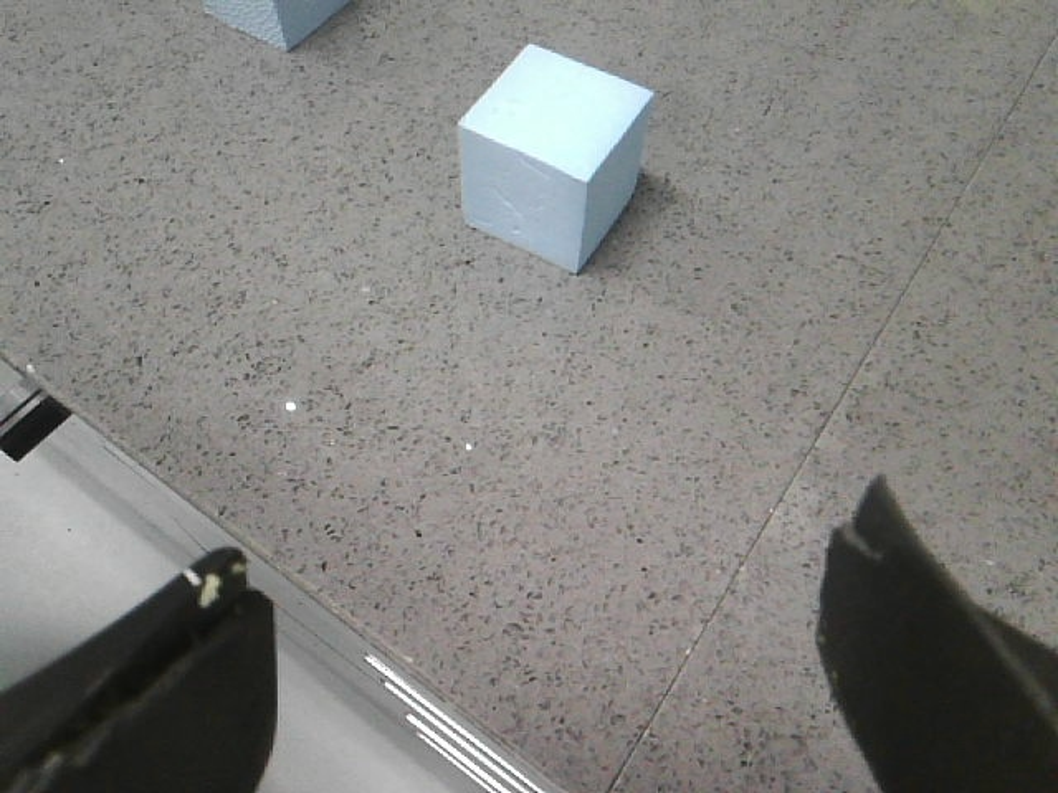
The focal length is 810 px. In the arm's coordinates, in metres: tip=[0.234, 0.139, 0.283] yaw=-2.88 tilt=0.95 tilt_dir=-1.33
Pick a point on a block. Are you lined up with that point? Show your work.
Block: pixel (552, 136)
Where the gripper would land if lowered straight down: (536, 783)
Error right in the image: about 0.011 m
Error up in the image: about 0.222 m
Image right, in the arm's axes = (cos(yaw), sin(yaw)) = (cos(-2.88), sin(-2.88)) = (-0.966, -0.259)
Image up, in the arm's axes = (-sin(yaw), cos(yaw)) = (0.259, -0.966)
Move = error right * image right + error up * image up = 0.011 * (-0.966, -0.259) + 0.222 * (0.259, -0.966) = (0.047, -0.217) m
Target = tip + move = (0.234, 0.139) + (0.047, -0.217) = (0.281, -0.078) m
Distance to move = sqrt(0.047^2 + (-0.217)^2) = 0.222 m
Lined up (within 0.02 m)? 0.222 >= 0.02, so no
